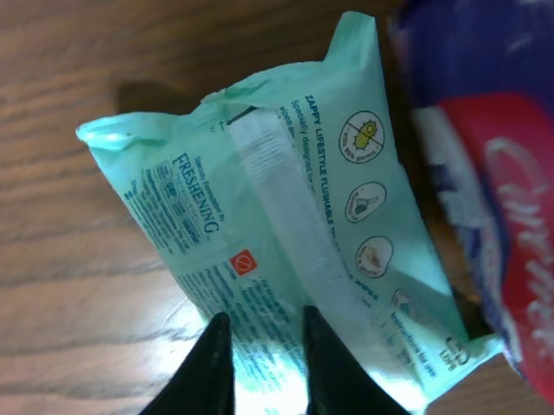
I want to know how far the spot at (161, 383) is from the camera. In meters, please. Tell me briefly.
From where the picture was taken, the spot at (161, 383) is about 0.129 meters away.
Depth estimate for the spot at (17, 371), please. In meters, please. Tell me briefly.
Seen from the camera, the spot at (17, 371) lies at a depth of 0.125 meters.
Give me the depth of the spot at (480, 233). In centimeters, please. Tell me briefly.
The camera is separated from the spot at (480, 233) by 9.6 centimeters.
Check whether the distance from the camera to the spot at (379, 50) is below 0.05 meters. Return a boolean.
False
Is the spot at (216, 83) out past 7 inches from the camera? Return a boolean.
False
